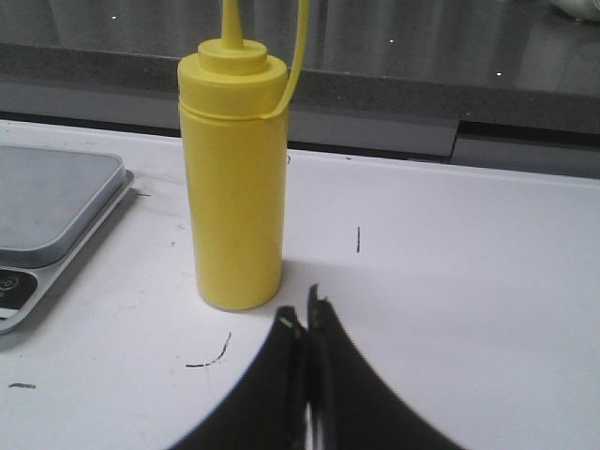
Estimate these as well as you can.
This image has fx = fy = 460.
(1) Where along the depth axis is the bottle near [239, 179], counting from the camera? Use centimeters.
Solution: 26.2 cm
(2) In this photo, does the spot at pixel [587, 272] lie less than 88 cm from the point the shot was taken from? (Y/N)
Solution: Y
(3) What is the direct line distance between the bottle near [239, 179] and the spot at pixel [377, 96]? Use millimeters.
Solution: 280 mm
